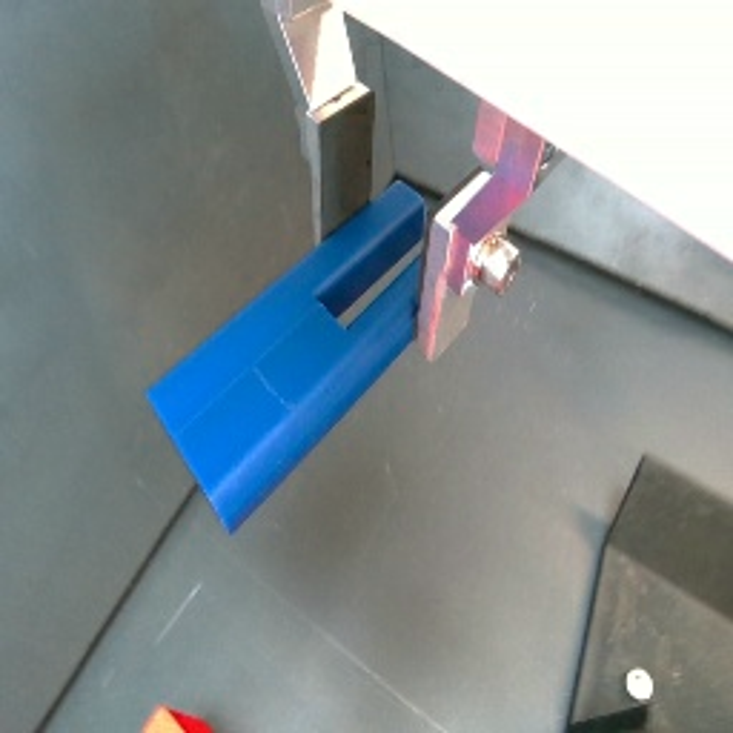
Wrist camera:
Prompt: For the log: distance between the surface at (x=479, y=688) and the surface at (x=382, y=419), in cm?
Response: About 11.9 cm apart.

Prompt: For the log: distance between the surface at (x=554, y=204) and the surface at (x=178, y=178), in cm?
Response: About 25.3 cm apart.

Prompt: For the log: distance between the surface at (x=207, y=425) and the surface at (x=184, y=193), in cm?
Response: About 16.9 cm apart.

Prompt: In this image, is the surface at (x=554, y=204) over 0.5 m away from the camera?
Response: no

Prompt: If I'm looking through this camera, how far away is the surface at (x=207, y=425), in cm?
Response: About 11.8 cm from the camera.

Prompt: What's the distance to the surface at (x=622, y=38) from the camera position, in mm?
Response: That's 61 mm.

